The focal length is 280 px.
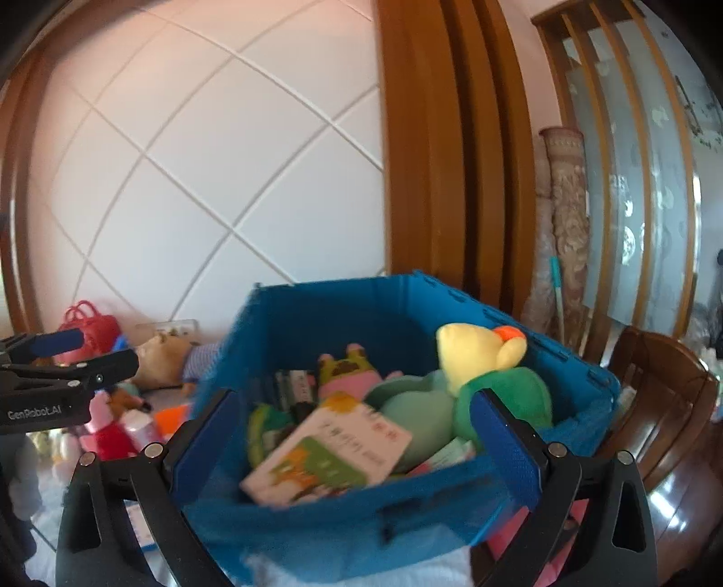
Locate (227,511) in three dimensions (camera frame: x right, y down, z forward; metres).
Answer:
(-0.075, 0.118, 0.117)

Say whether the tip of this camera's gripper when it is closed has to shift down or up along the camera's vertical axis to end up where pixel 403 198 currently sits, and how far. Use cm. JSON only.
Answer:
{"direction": "up", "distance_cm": 31.8}

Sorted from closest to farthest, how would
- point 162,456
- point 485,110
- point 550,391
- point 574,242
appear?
point 162,456 < point 550,391 < point 485,110 < point 574,242

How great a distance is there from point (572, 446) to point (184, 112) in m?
1.07

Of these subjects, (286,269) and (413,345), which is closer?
(413,345)

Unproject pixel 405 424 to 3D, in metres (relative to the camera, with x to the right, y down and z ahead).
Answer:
(0.056, 0.133, 0.298)

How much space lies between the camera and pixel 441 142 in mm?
606

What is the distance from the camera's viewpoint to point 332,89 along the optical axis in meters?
0.63

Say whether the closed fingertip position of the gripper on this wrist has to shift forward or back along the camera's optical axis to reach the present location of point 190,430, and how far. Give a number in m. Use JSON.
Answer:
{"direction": "back", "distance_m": 0.054}

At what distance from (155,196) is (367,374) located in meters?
0.79

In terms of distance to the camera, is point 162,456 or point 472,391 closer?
point 162,456

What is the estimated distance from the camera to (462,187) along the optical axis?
64.4 cm

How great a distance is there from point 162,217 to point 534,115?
4.512ft

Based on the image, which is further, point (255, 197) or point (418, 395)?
point (255, 197)

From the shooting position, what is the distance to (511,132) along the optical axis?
2.014 ft

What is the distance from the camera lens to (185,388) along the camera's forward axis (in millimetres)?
648

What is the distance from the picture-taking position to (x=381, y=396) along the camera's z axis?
0.47 meters

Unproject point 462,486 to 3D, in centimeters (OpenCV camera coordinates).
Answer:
(6.8, 11.4, 14.2)

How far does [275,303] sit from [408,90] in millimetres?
666

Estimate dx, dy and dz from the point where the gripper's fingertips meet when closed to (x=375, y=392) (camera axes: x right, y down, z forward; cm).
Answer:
(3.3, 11.4, 35.2)

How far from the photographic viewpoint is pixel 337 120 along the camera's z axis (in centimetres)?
66.9

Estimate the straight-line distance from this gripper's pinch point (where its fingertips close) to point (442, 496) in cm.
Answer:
10.0

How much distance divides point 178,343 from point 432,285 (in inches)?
27.50

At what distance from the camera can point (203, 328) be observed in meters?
0.78

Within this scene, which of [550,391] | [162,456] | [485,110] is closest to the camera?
[162,456]

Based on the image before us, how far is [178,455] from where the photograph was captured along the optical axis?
0.06 metres

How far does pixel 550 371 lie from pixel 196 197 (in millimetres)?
889
